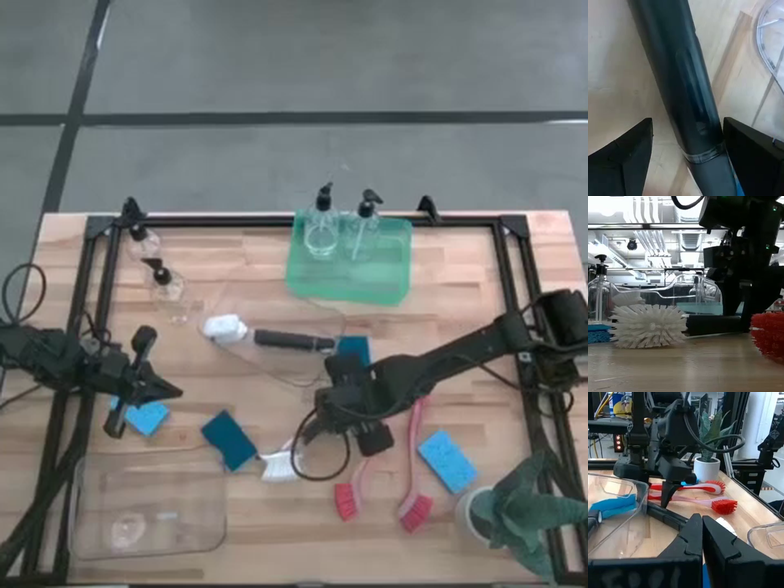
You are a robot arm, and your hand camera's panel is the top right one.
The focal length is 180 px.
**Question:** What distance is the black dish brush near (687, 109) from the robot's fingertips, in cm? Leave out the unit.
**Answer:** 1.4

